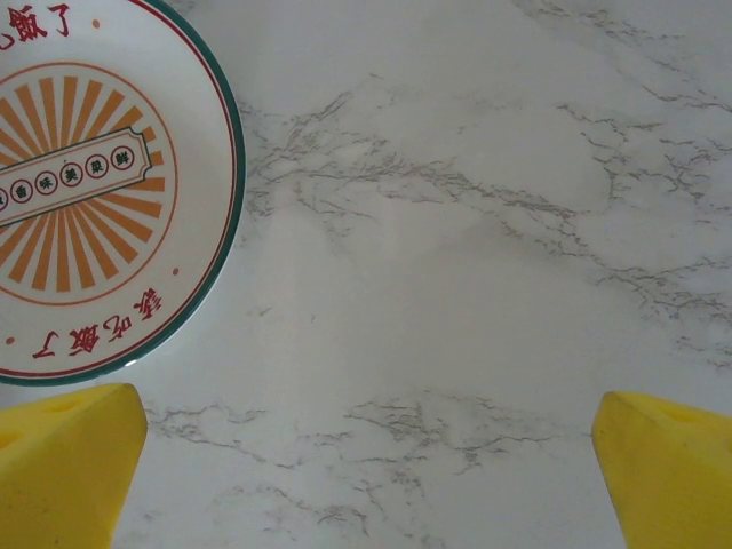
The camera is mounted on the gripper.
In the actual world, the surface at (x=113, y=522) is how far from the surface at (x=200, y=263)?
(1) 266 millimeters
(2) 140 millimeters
(2)

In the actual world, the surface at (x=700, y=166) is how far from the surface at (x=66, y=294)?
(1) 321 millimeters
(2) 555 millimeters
(1)

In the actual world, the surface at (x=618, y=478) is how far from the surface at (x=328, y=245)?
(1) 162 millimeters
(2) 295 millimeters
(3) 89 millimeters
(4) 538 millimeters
(1)

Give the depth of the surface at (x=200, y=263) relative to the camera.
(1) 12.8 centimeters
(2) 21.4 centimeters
(2)

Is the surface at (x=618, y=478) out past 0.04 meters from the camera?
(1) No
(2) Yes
(2)

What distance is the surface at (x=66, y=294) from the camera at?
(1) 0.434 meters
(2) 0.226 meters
(2)

